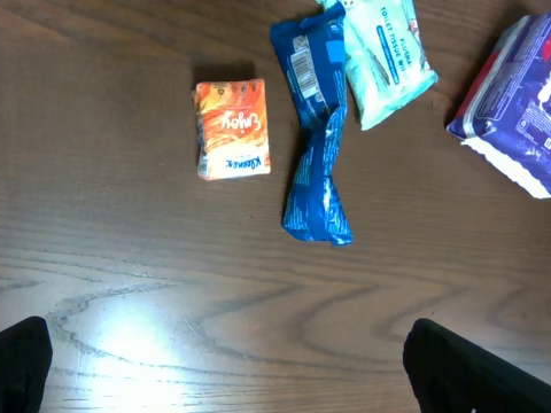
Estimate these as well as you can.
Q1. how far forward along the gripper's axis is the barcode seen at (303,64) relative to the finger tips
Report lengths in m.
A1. Roughly 0.239 m.

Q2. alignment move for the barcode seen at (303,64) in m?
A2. 0.061 m to the right / 0.044 m up.

